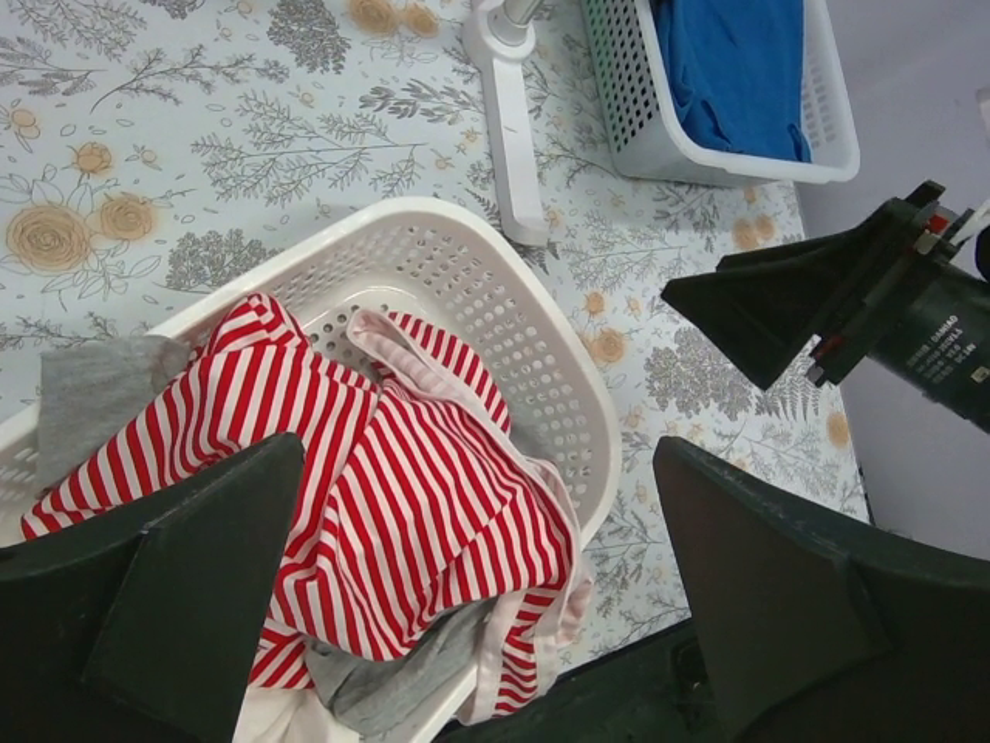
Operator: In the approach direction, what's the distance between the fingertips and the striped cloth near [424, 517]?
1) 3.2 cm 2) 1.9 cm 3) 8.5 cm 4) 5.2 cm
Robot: 4
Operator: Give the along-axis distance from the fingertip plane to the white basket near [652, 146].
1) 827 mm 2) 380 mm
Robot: 2
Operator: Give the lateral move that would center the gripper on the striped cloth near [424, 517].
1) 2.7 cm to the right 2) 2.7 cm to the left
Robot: 2
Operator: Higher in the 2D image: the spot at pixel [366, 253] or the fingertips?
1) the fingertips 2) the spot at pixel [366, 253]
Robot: 2
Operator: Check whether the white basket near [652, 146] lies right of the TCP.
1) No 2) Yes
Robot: 2
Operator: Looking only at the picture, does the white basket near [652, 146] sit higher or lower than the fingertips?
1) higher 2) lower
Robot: 1
